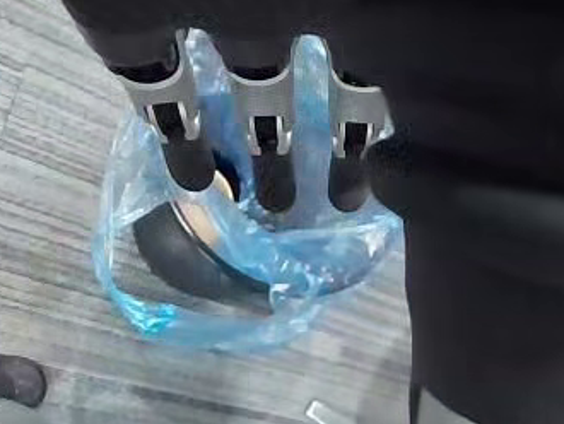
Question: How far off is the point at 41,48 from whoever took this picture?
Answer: 61.1 cm

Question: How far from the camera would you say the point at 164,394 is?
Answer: 58.6 cm

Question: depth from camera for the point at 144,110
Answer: 15.5 cm

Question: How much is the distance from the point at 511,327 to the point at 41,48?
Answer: 64.0 cm

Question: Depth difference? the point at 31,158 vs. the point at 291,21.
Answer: 51.4 cm

